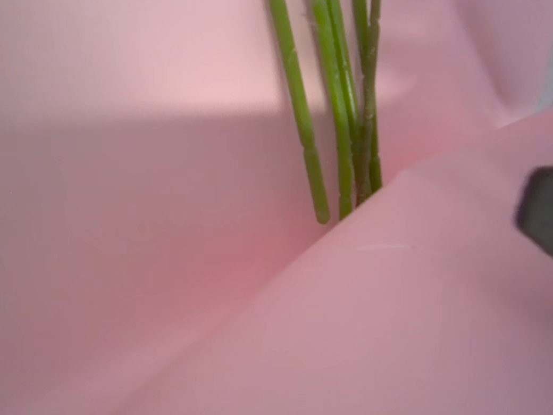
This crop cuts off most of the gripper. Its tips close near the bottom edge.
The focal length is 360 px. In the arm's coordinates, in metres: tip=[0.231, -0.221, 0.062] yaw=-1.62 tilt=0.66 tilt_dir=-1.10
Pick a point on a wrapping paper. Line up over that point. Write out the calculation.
Wrapping paper: at (47, 337)
Going straight down, the gripper lands at: (260, 401)
Offset right in the picture ≈ -0.043 m
Offset up in the picture ≈ 0.009 m
Picture right, in the arm's axes = (cos(yaw), sin(yaw)) = (cos(-1.62), sin(-1.62)) = (-0.049, -0.999)
Picture up, in the arm's axes = (-sin(yaw), cos(yaw)) = (0.999, -0.049)
Move = offset right × picture right + offset up × picture up = -0.043 × (-0.049, -0.999) + 0.009 × (0.999, -0.049) = (0.011, 0.043) m
New position = tip + move = (0.231, -0.221) + (0.011, 0.043) = (0.242, -0.178) m
Length of the move = √(0.011² + 0.043²) = 0.044 m
Already lined up (within 0.02 m)? 0.044 ≥ 0.02, so no
